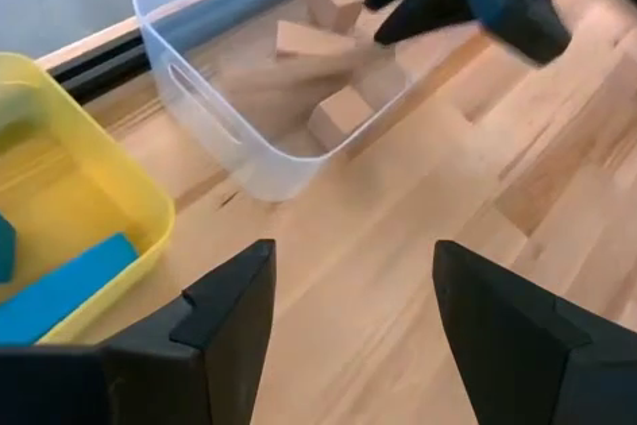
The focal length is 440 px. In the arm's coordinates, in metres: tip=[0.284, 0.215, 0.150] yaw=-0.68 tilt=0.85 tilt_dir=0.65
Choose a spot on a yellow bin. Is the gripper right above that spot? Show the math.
Yellow bin: at (11, 196)
Spot straight below the gripper: (267, 341)
Offset right in the image ~ -0.150 m
Offset up in the image ~ 0.071 m
Image right, in the arm's axes = (cos(yaw), sin(yaw)) = (cos(-0.68), sin(-0.68)) = (0.778, -0.629)
Image up, in the arm's axes = (-sin(yaw), cos(yaw)) = (0.629, 0.778)
Move = offset right * image right + offset up * image up = -0.150 * (0.778, -0.629) + 0.071 * (0.629, 0.778) = (-0.072, 0.150) m
Goal = tip + move = (0.284, 0.215) + (-0.072, 0.150) = (0.212, 0.365) m
Distance to move = sqrt((-0.072)**2 + 0.150**2) = 0.166 m
Lined up (within 0.02 m)? 0.166 >= 0.02, so no
